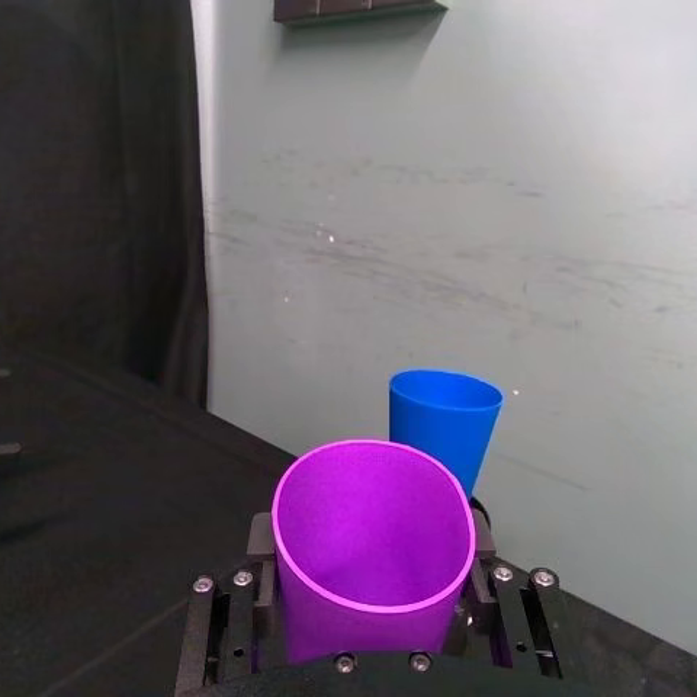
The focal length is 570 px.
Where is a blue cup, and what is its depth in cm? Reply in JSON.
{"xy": [445, 413], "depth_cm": 29.3}
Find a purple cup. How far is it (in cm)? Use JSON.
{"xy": [373, 529], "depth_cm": 17.1}
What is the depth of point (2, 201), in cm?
79.3
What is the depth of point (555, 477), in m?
0.70
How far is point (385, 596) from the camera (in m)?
0.18
